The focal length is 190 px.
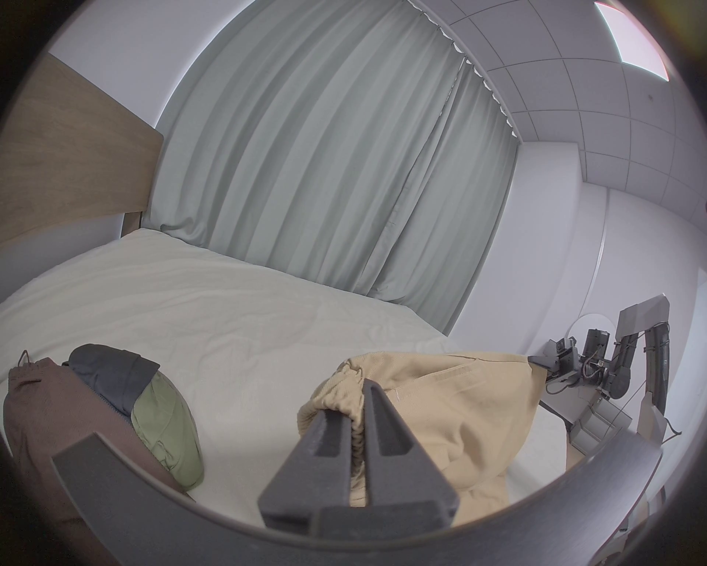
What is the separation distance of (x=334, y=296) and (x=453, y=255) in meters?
1.276

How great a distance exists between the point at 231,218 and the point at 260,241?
0.201 metres

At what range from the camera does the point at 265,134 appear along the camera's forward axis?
77.4cm

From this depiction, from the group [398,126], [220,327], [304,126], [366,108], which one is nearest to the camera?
[220,327]

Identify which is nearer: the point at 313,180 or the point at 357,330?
the point at 357,330

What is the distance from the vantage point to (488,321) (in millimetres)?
1780

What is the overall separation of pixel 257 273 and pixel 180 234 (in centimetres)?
48.5

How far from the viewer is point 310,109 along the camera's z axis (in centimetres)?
78.6

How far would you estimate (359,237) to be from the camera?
1.269 meters

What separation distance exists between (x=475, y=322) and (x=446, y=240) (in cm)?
101.7

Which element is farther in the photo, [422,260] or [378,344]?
[422,260]

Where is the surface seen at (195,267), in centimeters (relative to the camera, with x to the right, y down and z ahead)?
(-60.2, -6.3, 59.9)

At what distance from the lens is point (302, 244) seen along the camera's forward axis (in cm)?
110.7

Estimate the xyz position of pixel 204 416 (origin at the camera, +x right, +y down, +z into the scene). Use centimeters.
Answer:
(-21.9, 19.6, 20.0)

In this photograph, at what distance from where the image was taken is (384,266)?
1486 millimetres

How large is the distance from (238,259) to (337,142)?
2.842 feet

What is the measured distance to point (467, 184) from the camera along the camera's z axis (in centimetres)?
143.8

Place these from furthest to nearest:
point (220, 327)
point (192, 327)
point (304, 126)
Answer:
point (304, 126), point (220, 327), point (192, 327)

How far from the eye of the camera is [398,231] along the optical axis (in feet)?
4.325

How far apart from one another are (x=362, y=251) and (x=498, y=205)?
175.1 cm

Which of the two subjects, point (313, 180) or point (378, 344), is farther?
point (313, 180)

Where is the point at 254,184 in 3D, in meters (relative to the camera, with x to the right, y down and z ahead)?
(-0.531, -0.534, 0.883)

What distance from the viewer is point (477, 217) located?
1.652 meters
